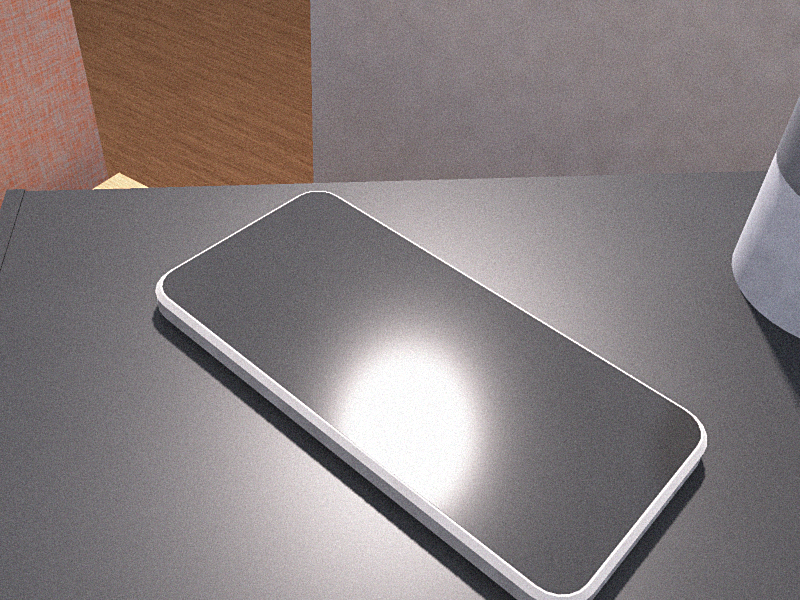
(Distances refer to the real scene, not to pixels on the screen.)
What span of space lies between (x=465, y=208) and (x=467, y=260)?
0.026m

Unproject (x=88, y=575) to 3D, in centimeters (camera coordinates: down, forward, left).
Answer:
(5.9, 18.7, 6.7)

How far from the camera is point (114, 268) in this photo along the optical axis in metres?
0.257

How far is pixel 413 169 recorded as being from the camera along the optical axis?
1.098 metres

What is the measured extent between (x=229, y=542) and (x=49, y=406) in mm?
62

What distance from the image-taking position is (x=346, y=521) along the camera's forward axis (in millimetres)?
200

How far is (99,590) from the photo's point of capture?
0.185m

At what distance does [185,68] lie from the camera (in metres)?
2.435

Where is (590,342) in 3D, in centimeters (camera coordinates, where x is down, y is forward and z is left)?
(1.2, 24.6, -5.4)

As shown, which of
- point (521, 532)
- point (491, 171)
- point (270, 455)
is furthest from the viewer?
point (491, 171)

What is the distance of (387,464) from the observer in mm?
202

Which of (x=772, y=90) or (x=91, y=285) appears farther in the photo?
(x=772, y=90)

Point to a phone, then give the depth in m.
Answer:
(440,393), 0.219 m

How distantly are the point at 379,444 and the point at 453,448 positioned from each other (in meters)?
0.018

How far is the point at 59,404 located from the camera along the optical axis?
220mm

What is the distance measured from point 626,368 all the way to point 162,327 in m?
0.129

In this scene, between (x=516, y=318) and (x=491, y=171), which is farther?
(x=491, y=171)

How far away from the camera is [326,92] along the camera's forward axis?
1.107 m
